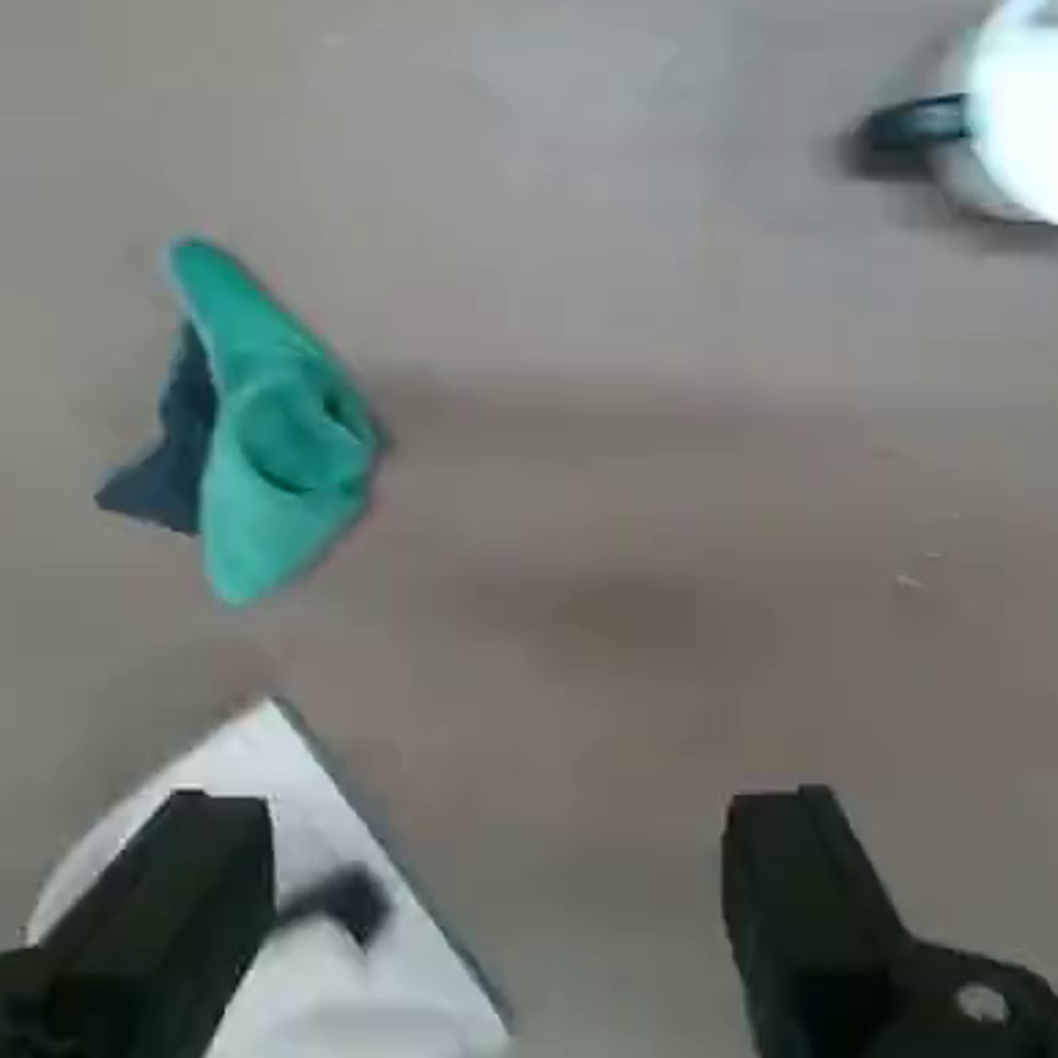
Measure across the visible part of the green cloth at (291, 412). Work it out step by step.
Actual span ≈ 6.4 cm
Endpoints: (216, 422), (366, 404)
Span in pixels = √((366 - 216)² + (422 - 404)²) = 151 px
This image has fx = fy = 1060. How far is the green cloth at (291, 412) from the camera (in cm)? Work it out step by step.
Distance = focal length × actual span / span in pixels = 1060 × 6.4 / 151 = 44.9 cm
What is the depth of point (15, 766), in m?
0.525
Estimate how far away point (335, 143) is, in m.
0.449
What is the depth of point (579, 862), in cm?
52.3
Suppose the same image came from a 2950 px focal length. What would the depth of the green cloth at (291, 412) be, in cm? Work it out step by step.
Distance = focal length × actual span / span in pixels = 2950 × 6.4 / 151 = 125.0 cm
